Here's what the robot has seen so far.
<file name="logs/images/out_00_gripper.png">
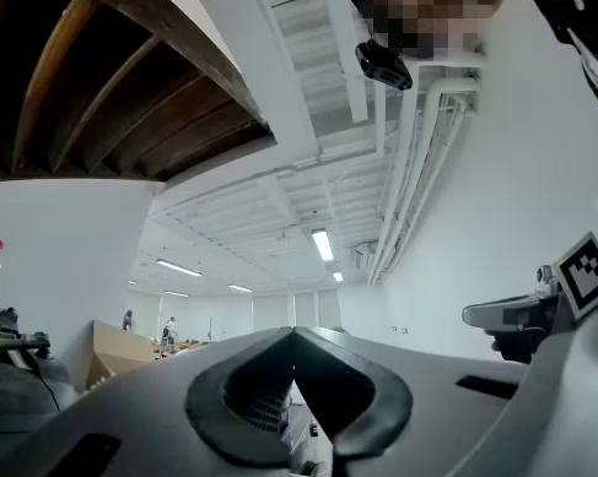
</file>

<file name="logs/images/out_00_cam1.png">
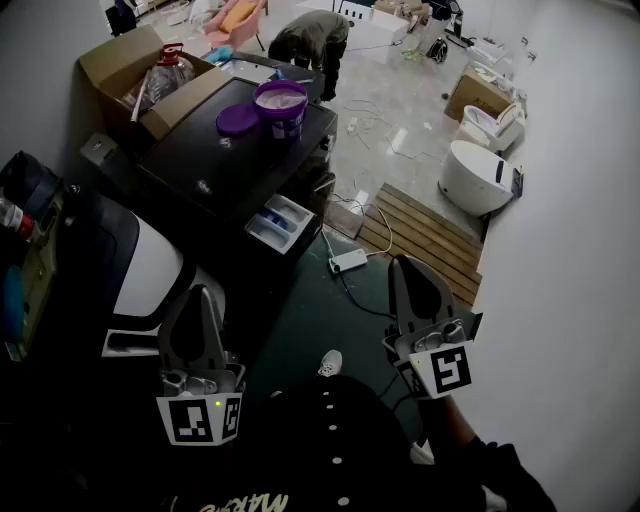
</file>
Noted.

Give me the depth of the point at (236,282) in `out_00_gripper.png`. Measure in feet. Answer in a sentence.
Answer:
In camera coordinates, the point at (236,282) in `out_00_gripper.png` has a depth of 15.6 ft.
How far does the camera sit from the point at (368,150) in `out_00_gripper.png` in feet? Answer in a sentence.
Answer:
The estimated depth of the point at (368,150) in `out_00_gripper.png` from the camera is 4.1 ft.
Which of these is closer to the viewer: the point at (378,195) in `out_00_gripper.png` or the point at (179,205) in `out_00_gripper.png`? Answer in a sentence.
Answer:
From the camera's viewpoint, the closer of the point at (378,195) in `out_00_gripper.png` and the point at (179,205) in `out_00_gripper.png` is the point at (179,205) in `out_00_gripper.png`.
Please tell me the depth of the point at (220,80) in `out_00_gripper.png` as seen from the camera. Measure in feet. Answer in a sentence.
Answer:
From where the picture was taken, the point at (220,80) in `out_00_gripper.png` is about 1.9 ft away.
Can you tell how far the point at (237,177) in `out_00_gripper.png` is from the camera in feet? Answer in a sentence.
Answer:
Seen from the camera, the point at (237,177) in `out_00_gripper.png` lies at a depth of 4.9 ft.
